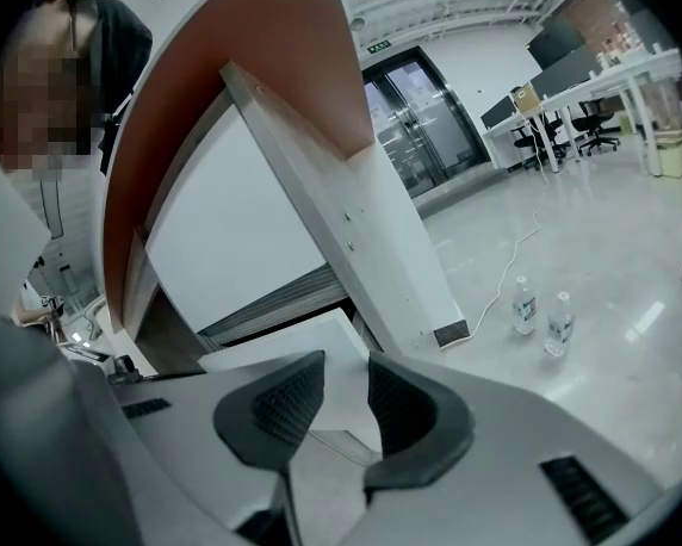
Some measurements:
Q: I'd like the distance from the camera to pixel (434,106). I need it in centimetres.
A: 207.7
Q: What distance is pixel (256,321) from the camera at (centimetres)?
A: 15.9
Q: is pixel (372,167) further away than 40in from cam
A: No
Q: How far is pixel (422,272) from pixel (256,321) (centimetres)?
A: 48.0
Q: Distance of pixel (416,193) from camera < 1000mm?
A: No
